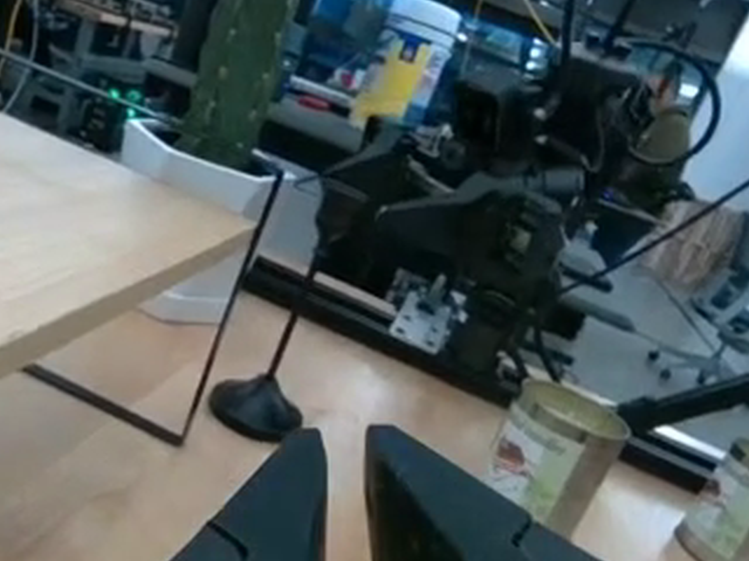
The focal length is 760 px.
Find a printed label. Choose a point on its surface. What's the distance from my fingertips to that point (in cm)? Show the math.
Where the fingertips would meet: at (338, 454), depth ≈ 11.0 cm
Printed label: at (738, 492), depth ≈ 55.0 cm
Forward = object depth - fingertip depth = 55.0 - 11.0 = 44.0 cm
Right of the fingertips ≈ 33.5 cm
Down from the fingertips ≈ 10.6 cm
Distance = sqrt(forward^2 + right^2 + down^2) = sqrt(44.0^2 + 33.5^2 + 10.6^2) = 56.3 cm
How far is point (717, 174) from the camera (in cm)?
473.8
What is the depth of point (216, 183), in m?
0.575
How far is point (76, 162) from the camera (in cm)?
39.4
